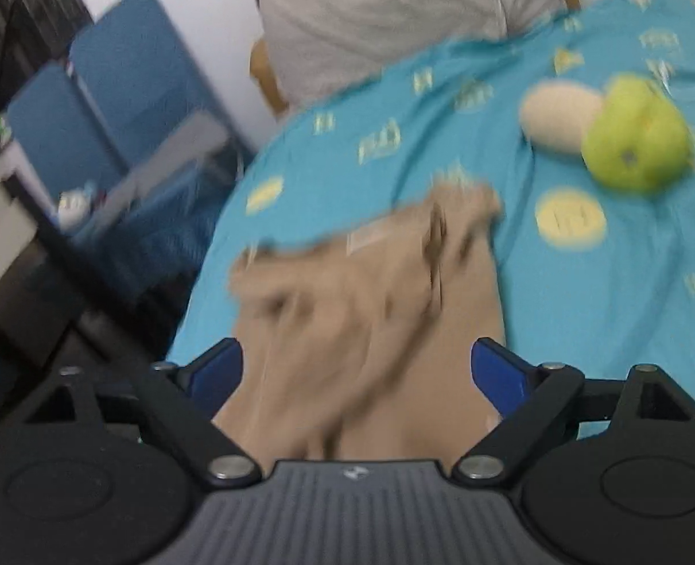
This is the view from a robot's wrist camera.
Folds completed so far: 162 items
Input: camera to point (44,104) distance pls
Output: 114.6 cm
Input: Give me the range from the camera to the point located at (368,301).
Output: 35.4 cm
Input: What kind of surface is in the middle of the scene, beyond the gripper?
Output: A bed with a patterned sheet
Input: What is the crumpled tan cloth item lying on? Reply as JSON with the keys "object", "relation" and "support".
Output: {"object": "crumpled tan cloth item", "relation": "on", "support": "blue patterned bed sheet"}
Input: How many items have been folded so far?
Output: 162 items
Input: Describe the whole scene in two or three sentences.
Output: A black gripper with blue pads reaches over a bed covered in a blue sheet with yellow patterns. A crumpled tan piece of clothing lies on the bed, with a green and beige soft toy to its right and a pale pillow at the back. A blue seat stands off to the left.
